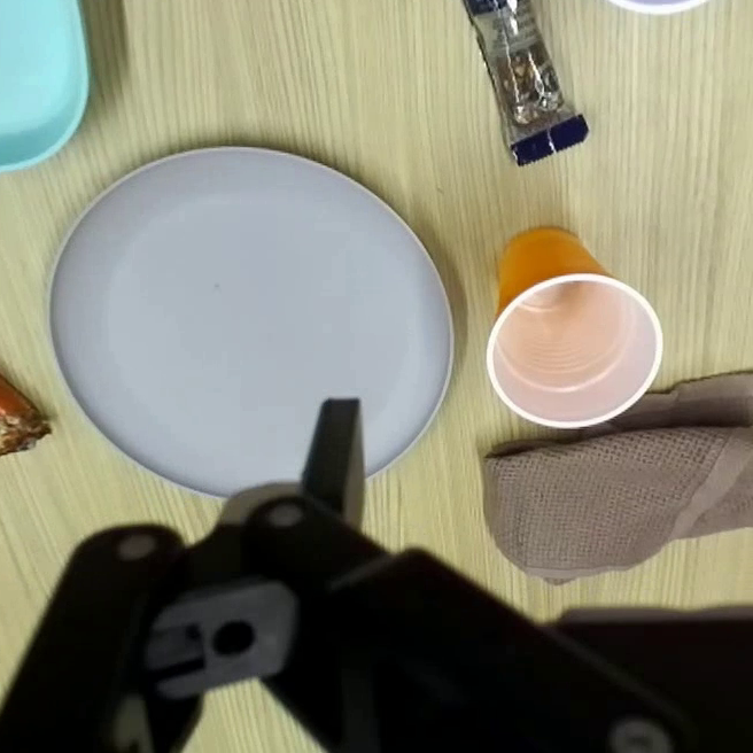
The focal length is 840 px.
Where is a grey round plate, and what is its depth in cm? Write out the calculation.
Location: (228, 296)
Edge pixels: (52, 347), (444, 288)
Apparent size = sqrt((444 - 52)^2 + (347 - 288)^2) = 396 px
Physical size ≈ 26.6 cm
Distance = focal length * physical size / apparent size = 840 * 26.6 / 396 = 56.4 cm
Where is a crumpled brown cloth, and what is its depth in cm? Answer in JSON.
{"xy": [642, 491], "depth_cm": 59.7}
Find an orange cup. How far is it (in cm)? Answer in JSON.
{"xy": [537, 256], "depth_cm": 48.2}
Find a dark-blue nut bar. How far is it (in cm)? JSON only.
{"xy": [515, 56], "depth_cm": 47.5}
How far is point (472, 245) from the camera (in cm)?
54.1
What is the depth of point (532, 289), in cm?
42.9
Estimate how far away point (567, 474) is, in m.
0.600
